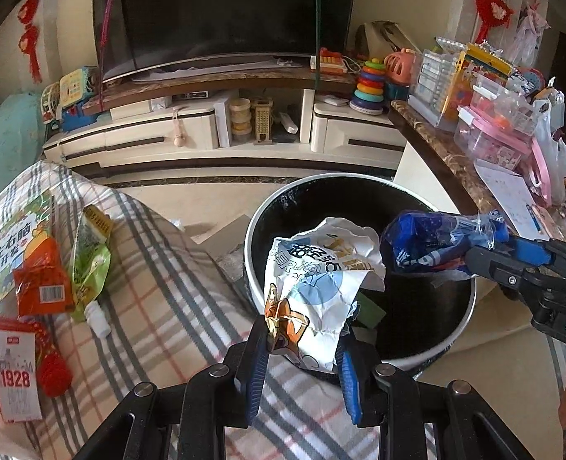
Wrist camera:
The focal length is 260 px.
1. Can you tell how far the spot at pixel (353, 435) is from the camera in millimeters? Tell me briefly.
The camera is 119 mm from the spot at pixel (353, 435).
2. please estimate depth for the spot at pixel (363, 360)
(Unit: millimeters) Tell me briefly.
It's 78 mm away.
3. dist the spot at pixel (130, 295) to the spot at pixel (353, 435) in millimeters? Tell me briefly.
Looks like 201 mm.
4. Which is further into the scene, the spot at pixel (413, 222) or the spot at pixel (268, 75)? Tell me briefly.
Farther: the spot at pixel (268, 75)
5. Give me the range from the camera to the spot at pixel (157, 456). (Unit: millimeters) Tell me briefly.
Close to 43 mm.
